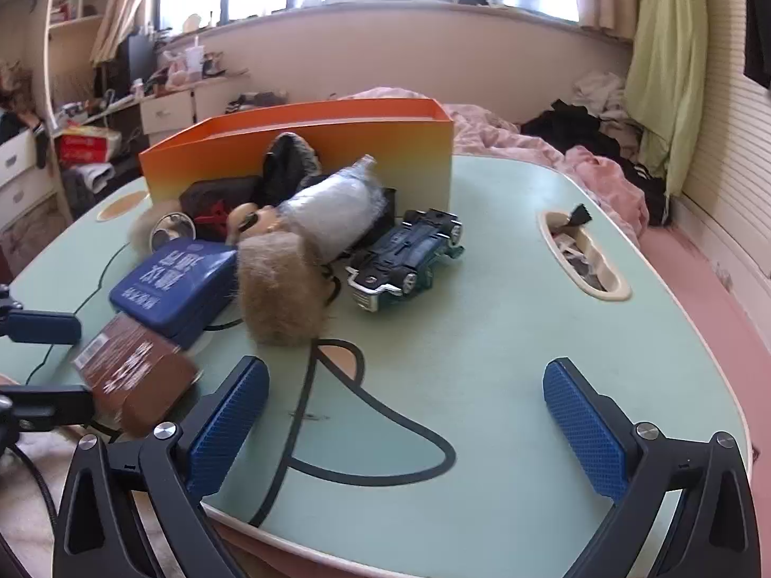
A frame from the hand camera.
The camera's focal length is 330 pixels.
distance from the table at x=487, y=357 to the brown fur ball at x=280, y=292: 86 millimeters.
the toy car est. width: 34 millimeters.
closest between the orange box and the brown fur ball: The brown fur ball.
the table depth: 128 millimeters.
